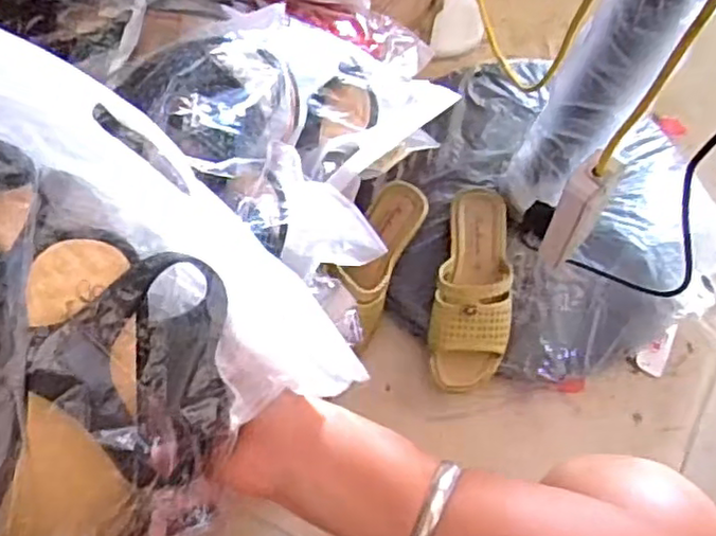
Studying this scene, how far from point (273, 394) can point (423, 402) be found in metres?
0.504

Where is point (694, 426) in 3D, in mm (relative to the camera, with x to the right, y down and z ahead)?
(401, 189, 840)

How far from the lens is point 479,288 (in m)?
0.772

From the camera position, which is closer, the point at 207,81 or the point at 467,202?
the point at 207,81

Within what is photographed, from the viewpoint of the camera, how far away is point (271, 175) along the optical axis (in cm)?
47.7

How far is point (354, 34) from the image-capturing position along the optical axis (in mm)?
633

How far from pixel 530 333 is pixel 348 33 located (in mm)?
393

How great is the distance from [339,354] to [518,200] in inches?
21.48

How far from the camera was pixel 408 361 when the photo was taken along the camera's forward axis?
0.825 m

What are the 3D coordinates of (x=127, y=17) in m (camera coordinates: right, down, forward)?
(-0.157, -0.171, 0.474)

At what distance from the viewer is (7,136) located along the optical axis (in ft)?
1.052

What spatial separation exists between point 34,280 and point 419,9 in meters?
0.818

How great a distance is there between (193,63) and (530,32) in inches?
30.74

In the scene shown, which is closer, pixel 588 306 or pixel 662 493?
pixel 662 493

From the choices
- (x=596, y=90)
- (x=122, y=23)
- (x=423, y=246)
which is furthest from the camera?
(x=423, y=246)

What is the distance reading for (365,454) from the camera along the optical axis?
1.066 ft

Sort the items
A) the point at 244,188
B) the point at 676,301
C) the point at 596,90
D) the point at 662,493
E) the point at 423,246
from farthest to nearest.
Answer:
the point at 423,246 > the point at 676,301 > the point at 596,90 > the point at 244,188 > the point at 662,493

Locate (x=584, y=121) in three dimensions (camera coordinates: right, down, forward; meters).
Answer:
(0.216, -0.140, 0.672)

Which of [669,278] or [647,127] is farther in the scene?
[647,127]

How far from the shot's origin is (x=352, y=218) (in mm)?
491

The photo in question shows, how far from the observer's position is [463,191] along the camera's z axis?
849 millimetres

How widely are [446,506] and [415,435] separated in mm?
505

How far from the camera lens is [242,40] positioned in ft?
1.469
